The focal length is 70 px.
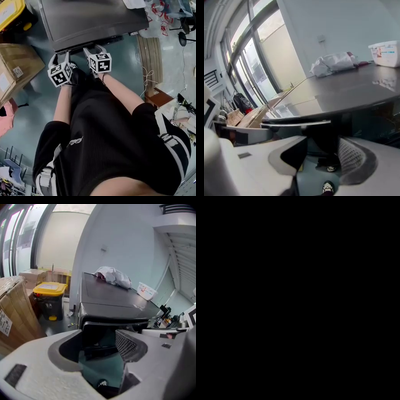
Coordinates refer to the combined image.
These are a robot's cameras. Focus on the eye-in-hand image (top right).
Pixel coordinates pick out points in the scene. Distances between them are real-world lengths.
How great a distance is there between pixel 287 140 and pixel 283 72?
5.244ft

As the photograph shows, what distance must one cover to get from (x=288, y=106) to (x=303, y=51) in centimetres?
95.1

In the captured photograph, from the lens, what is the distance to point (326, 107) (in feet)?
0.366

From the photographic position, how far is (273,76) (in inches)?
64.43

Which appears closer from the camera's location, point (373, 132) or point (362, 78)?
point (373, 132)

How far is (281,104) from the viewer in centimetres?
18.7

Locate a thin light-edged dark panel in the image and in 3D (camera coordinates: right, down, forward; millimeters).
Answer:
(297, 122), at (-9, 43, 117)

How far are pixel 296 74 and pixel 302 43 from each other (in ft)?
2.133

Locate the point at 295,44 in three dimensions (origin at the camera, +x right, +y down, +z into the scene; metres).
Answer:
(-0.131, -0.742, 0.836)

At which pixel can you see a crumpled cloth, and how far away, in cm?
(332, 62), 28.4 cm

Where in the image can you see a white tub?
[386,53]

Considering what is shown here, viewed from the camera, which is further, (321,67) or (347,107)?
(321,67)

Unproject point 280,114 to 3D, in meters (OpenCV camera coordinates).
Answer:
(-0.047, 0.035, 0.146)

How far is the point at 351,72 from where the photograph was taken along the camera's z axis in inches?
8.14

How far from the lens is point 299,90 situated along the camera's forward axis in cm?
23.6

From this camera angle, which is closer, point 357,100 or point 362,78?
point 357,100

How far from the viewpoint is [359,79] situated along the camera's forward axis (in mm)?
114

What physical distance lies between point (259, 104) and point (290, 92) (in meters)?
2.601

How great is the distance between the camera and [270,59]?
144.3cm

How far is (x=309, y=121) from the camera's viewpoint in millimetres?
107
